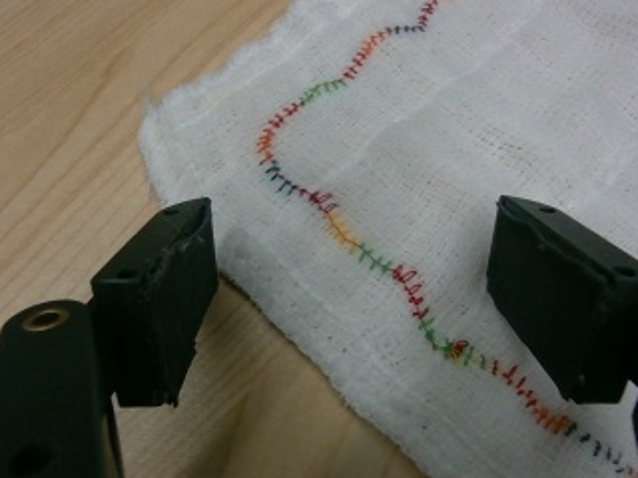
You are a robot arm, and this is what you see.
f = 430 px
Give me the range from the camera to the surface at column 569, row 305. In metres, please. 0.073 metres, roughly.
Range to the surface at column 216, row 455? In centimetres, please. About 9.0 centimetres from the camera.
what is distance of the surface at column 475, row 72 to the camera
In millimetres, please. Close to 130 millimetres.
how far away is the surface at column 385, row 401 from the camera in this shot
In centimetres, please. 9.2 centimetres.
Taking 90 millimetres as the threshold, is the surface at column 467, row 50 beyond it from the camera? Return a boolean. true
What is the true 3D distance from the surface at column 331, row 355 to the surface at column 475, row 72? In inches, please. It comes to 3.7 inches.
